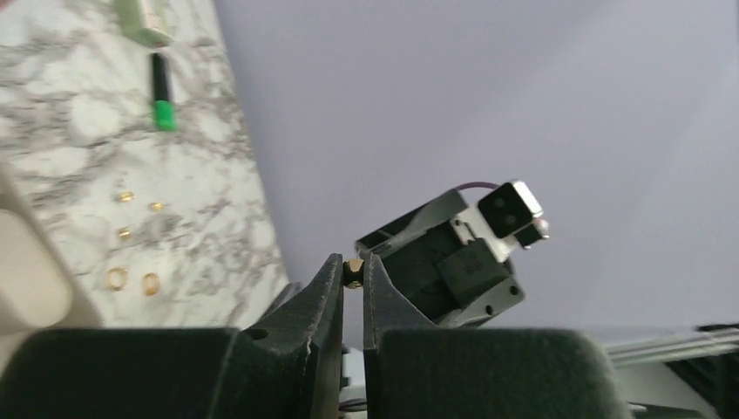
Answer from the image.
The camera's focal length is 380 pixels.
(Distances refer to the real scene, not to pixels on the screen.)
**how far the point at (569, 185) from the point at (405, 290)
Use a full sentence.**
As the crow flies, the point at (569, 185) to the point at (405, 290) is 59.4 centimeters.

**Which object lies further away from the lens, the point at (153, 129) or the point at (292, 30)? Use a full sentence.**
Of the point at (153, 129) and the point at (292, 30), the one with the larger depth is the point at (292, 30).

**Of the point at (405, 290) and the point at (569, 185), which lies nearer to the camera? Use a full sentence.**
Depth-wise, of the point at (405, 290) and the point at (569, 185), the nearer is the point at (405, 290).

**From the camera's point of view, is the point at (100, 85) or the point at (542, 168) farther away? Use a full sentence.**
Between the point at (542, 168) and the point at (100, 85), the one lying at greater depth is the point at (542, 168).

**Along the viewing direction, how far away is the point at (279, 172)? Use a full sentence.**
Seen from the camera, the point at (279, 172) lies at a depth of 80.9 centimeters.

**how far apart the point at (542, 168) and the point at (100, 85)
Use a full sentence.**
The Euclidean distance from the point at (542, 168) to the point at (100, 85) measures 72.5 centimeters.

